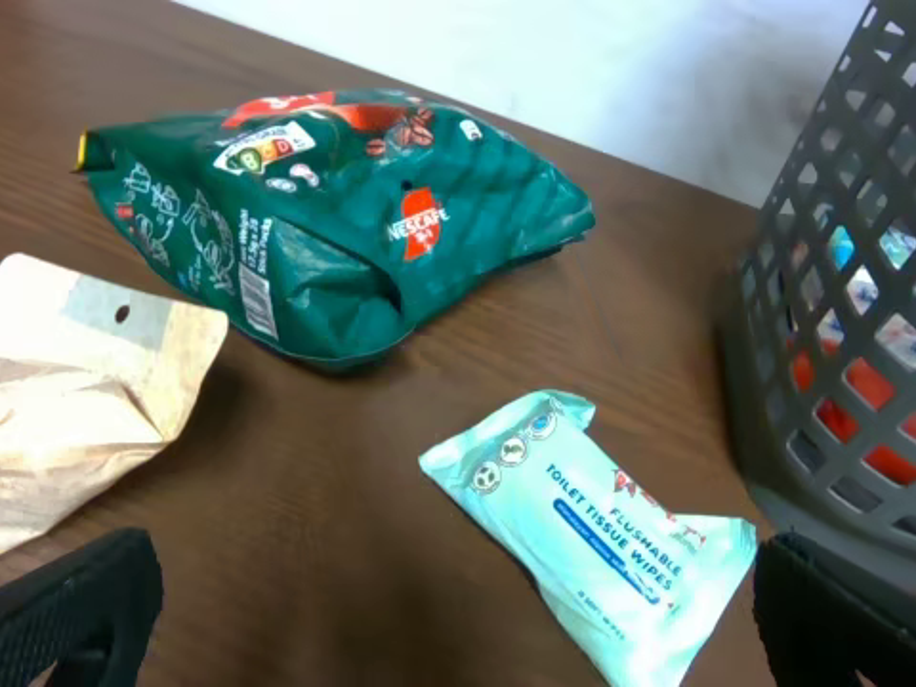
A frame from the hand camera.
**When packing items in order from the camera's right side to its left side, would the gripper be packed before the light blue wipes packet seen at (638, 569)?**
No

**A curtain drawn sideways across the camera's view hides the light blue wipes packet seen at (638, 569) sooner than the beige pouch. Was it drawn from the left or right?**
Right

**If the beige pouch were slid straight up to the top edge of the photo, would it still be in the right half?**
No

